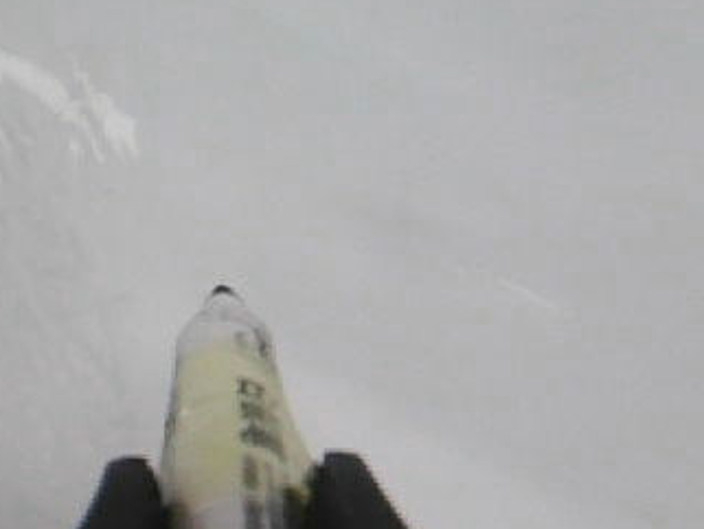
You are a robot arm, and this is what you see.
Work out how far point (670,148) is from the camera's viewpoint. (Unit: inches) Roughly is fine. 10
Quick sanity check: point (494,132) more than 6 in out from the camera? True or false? true
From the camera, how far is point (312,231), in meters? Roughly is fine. 0.27
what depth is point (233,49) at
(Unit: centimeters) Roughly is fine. 27
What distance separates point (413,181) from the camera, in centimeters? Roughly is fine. 26
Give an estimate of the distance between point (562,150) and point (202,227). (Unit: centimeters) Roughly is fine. 9
